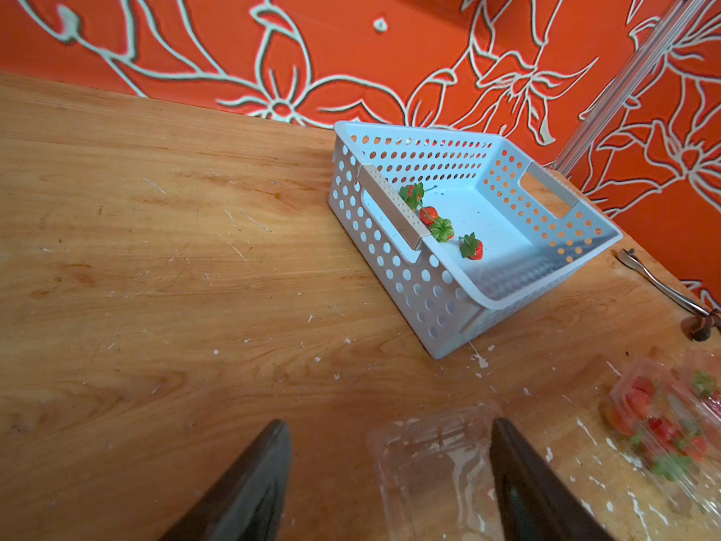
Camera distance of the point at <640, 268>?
46.0 cm
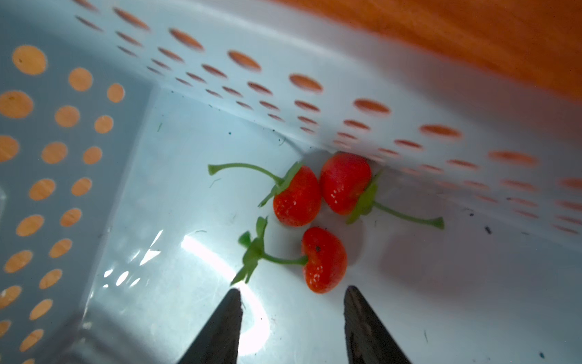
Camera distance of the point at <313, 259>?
10.9 cm
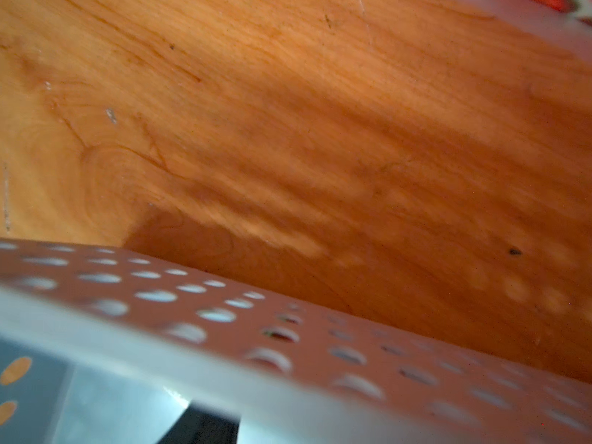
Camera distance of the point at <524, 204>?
10.2 cm
